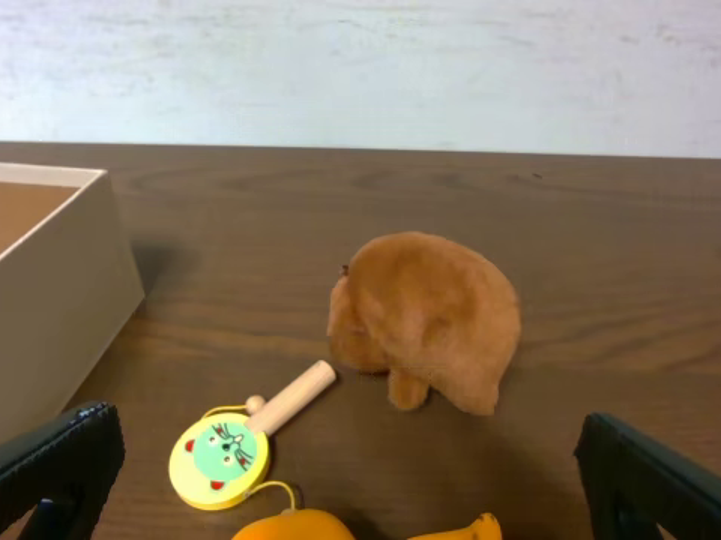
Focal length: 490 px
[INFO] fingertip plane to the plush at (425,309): 14 cm.
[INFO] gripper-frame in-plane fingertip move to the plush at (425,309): Right 4 cm / down 5 cm.
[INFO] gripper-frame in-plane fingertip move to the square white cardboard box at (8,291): Left 16 cm / down 4 cm.
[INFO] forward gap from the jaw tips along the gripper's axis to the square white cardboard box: 14 cm.
